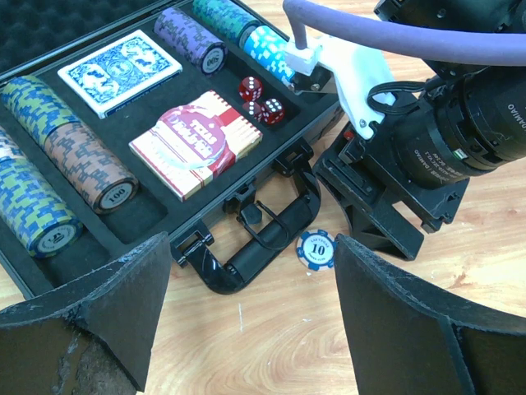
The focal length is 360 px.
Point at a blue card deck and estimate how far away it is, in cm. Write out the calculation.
Location: (119, 72)
Endpoints: (79, 95), (159, 47)
Span in pixels = √((159 - 79)² + (95 - 47)²) = 93 px
Physical span ≈ 8.8 cm
Distance from the camera = focal length × physical span / span in pixels = 360 × 8.8 / 93 = 34.1 cm
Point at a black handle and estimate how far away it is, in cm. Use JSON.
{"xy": [226, 277], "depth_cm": 27.9}
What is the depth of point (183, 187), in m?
0.27
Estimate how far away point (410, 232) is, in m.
0.26
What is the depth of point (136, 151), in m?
0.28
